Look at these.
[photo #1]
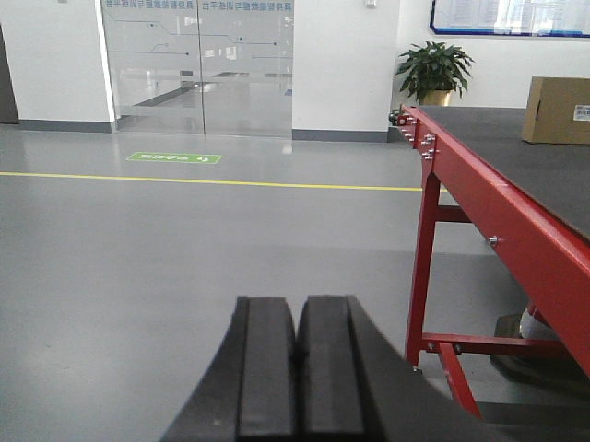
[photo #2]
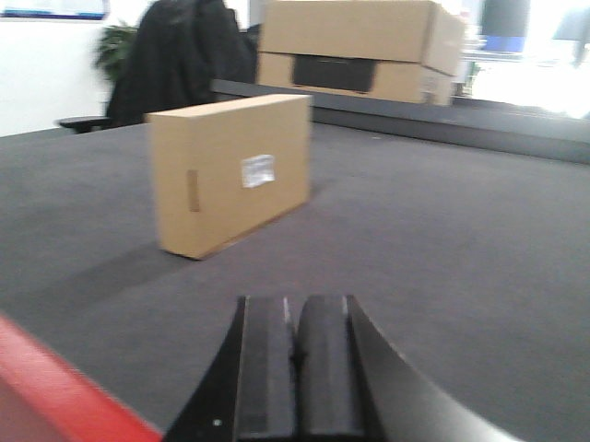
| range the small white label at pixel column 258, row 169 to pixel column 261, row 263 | 0.11 m. |
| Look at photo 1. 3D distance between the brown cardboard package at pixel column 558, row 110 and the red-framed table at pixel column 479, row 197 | 0.31 m. |
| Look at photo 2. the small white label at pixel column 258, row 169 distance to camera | 0.52 m. |
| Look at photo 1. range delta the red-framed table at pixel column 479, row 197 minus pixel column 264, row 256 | -1.30 m. |
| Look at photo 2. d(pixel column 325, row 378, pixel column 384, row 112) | 0.98 m. |
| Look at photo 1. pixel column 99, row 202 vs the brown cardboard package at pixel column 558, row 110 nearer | The brown cardboard package at pixel column 558, row 110. |
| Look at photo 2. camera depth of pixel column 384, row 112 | 1.01 m. |
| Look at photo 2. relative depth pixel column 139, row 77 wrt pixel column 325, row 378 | 1.61 m. |
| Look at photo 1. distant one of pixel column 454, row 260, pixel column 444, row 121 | Pixel column 454, row 260. |
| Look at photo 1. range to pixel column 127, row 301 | 1.75 m. |
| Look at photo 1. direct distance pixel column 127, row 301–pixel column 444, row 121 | 1.31 m. |
